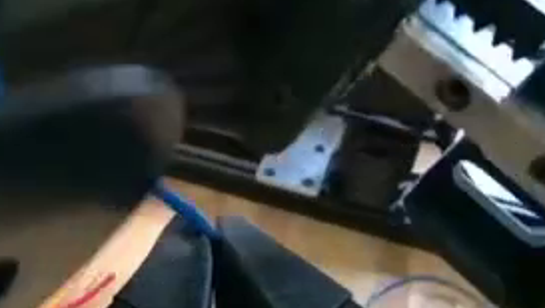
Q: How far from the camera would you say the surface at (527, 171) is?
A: It's 5.5 in away.
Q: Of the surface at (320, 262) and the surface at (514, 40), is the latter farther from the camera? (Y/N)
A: N
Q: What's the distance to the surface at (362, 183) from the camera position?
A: 20.2 in from the camera.
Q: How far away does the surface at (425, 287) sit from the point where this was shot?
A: It's 18.4 in away.
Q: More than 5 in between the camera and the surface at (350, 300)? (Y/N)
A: N
